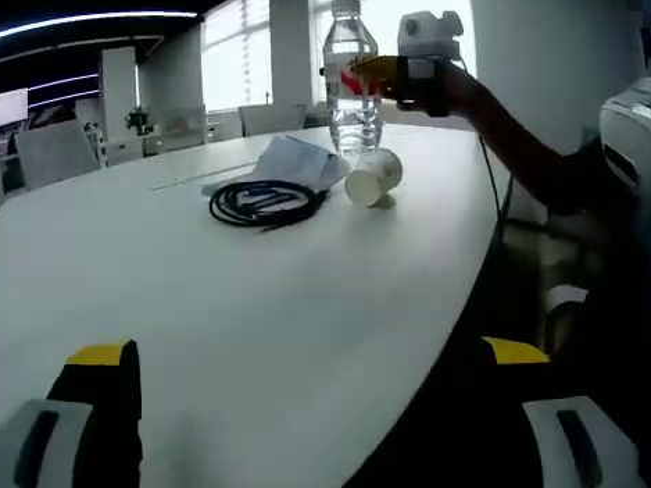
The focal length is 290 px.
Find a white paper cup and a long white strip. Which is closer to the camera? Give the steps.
White paper cup: at (376, 174), depth ≈ 38.3 cm
Long white strip: at (175, 14), depth ≈ 406.7 cm
Depths: 38.3 < 406.7
Answer: white paper cup
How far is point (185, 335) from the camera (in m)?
0.172
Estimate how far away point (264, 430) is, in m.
0.110
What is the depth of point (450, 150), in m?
0.825
